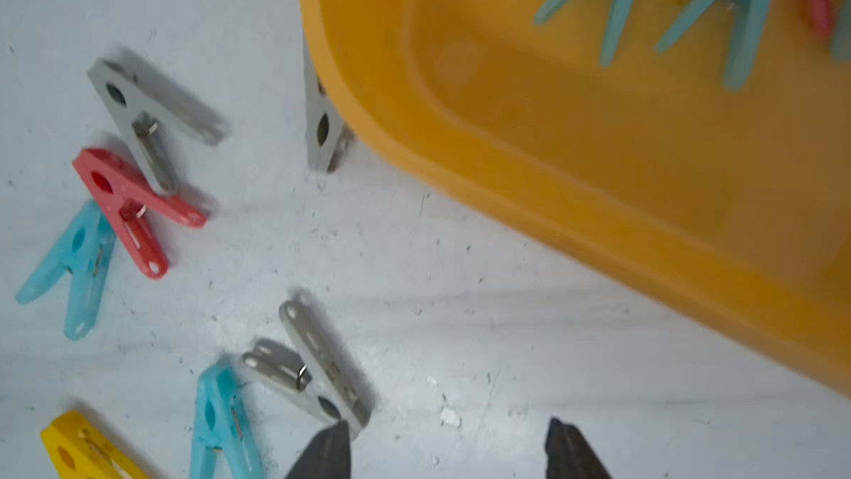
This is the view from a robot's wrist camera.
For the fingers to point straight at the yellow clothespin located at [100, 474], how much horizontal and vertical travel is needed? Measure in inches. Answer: Left: 6.0 inches and down: 4.2 inches.
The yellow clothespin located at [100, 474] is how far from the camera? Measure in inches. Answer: Approximately 8.0 inches.
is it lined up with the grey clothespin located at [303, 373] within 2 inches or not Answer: No.
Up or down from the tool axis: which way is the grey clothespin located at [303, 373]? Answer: Down.
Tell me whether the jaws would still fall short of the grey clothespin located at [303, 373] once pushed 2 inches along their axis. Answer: Yes.
